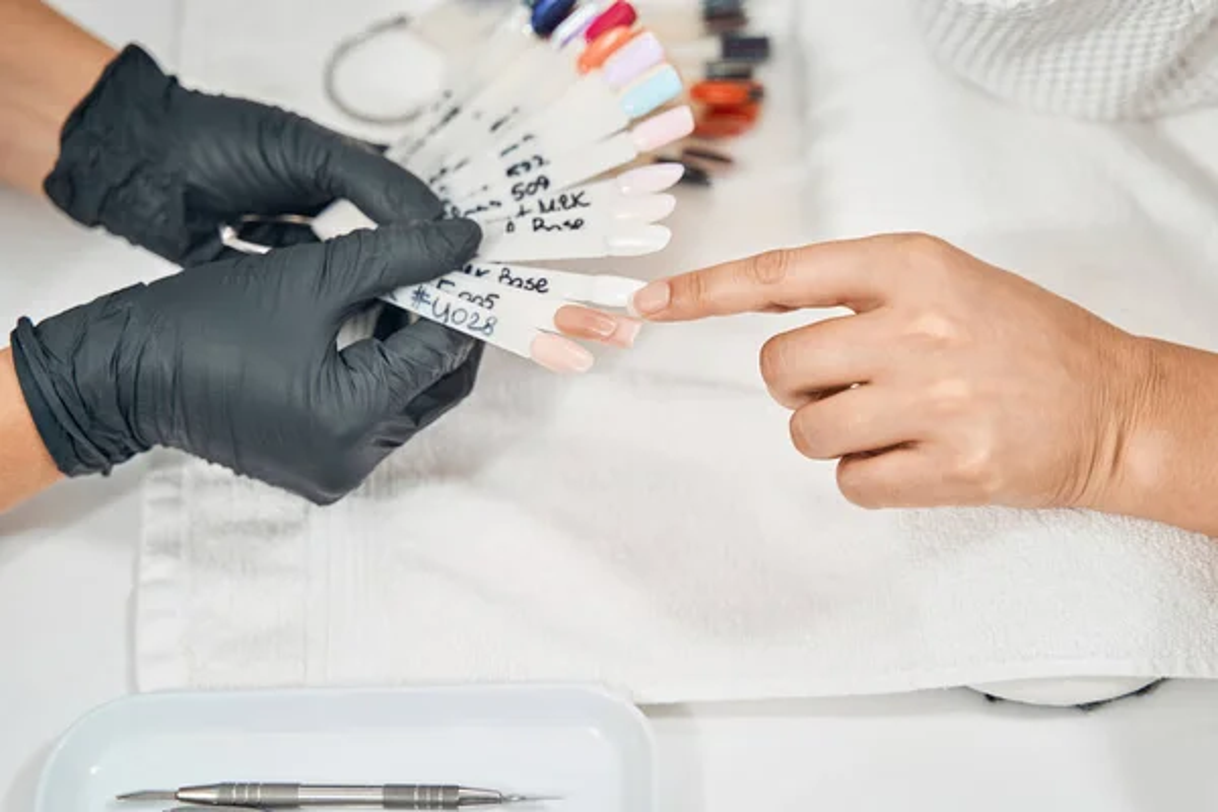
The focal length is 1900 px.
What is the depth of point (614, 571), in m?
0.661
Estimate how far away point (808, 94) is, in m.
0.729
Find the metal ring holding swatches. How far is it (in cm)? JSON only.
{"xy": [350, 51], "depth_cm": 76.8}
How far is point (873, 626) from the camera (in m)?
0.642
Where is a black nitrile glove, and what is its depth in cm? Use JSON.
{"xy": [252, 362], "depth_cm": 63.0}
